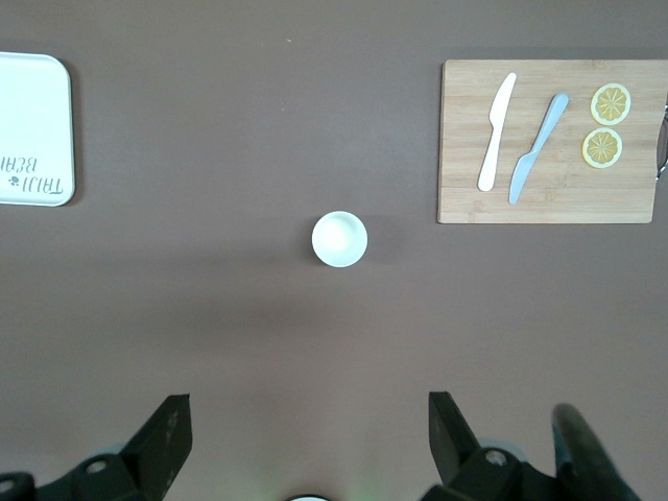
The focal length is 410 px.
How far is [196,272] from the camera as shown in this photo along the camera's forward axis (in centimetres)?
64.0

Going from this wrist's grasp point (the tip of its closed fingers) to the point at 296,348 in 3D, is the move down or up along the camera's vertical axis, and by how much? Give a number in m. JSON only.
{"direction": "down", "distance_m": 0.097}

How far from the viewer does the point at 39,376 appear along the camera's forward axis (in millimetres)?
666

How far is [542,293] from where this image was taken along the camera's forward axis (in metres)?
0.644

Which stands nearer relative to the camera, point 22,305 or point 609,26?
point 609,26

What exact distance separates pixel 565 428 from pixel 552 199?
55.2 cm

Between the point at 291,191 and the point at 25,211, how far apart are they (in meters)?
0.418

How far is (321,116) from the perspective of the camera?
60.4 centimetres

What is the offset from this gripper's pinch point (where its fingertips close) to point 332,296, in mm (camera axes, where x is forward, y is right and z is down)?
(482, 4, 12)

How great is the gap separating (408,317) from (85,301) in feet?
1.715

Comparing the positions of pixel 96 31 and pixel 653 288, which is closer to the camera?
pixel 96 31

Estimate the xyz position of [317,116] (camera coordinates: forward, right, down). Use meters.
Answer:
(0.604, -0.028, -0.203)

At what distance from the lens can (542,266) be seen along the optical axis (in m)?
0.637

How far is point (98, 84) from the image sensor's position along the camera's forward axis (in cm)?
59.7

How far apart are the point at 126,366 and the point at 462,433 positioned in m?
0.682

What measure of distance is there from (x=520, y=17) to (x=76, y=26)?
648mm

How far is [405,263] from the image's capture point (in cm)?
63.7

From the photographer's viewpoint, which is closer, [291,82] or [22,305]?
[291,82]

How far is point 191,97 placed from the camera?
0.600 m

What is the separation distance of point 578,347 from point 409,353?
0.912ft

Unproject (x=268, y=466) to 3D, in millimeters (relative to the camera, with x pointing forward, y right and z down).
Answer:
(690, -116, 368)

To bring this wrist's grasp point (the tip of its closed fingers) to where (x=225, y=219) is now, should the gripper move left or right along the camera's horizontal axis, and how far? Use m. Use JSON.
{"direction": "left", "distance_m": 0.161}

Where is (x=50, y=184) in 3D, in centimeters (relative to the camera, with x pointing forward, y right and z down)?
(61.3, -43.8, -10.4)

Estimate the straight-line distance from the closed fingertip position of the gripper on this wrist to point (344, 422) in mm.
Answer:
562

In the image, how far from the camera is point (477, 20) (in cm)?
58.3
